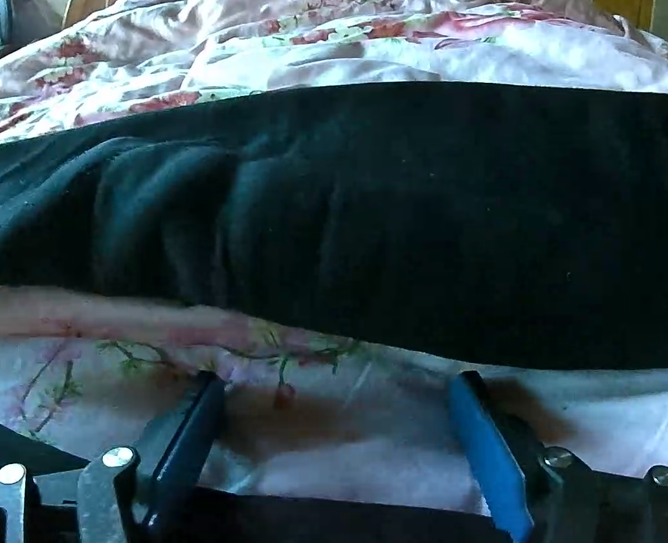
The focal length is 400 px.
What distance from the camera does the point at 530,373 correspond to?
11.0cm

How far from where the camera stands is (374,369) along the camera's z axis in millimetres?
119

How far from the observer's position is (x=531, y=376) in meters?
0.110

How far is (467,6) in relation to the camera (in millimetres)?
373

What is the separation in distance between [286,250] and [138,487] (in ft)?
0.236

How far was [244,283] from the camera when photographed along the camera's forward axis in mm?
112

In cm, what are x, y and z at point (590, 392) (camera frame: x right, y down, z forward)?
(7.9, 3.8, 10.1)

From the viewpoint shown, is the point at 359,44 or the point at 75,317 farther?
the point at 359,44

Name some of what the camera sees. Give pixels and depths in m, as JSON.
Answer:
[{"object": "floral quilt", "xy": [314, 13], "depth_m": 0.391}]

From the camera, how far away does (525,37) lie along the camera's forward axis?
0.744 ft

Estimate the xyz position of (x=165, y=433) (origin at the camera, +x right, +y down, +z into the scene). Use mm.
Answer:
(-39, 38, 82)

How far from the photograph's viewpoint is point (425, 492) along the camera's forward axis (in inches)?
3.72

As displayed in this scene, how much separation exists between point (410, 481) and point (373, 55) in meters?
0.252

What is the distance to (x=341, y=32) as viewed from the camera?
0.958 ft

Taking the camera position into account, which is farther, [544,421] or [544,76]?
[544,76]

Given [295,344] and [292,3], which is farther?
[292,3]

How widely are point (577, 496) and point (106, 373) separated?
139 millimetres

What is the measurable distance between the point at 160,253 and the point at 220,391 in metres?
0.046
